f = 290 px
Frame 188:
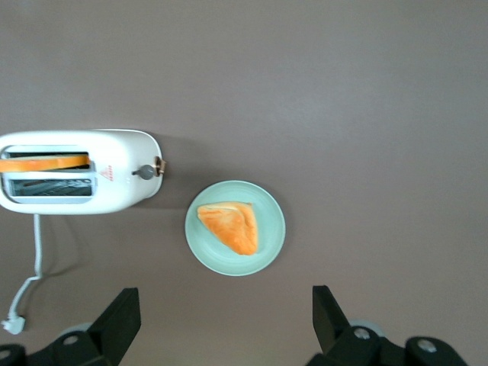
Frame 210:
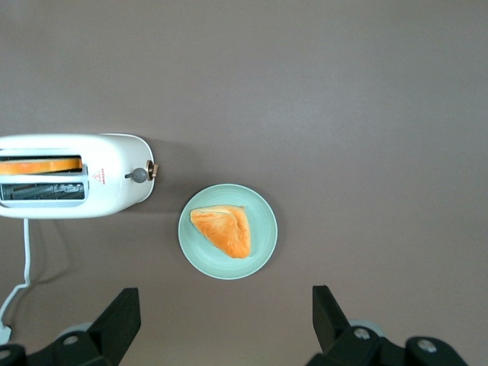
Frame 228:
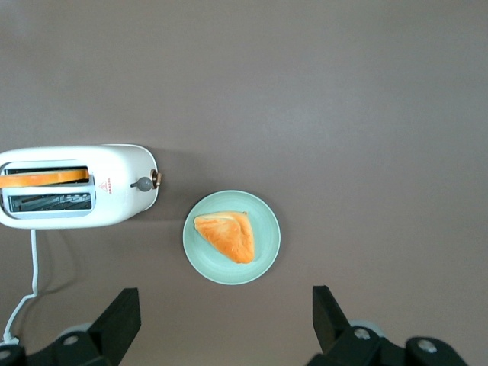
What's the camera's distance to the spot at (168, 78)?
23.0 in
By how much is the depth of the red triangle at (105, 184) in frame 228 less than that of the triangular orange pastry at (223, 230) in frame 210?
4.6 in
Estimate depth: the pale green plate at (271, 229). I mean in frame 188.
23.6 in
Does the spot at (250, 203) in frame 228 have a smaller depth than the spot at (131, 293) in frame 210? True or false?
false
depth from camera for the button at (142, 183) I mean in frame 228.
18.7 in
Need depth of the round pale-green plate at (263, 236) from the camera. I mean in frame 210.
23.8 in
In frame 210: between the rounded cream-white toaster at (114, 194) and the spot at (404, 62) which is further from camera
the spot at (404, 62)
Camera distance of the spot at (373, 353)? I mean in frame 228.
3.4 in
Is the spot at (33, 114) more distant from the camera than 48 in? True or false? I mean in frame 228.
false
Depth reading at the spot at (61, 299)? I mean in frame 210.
24.7 in
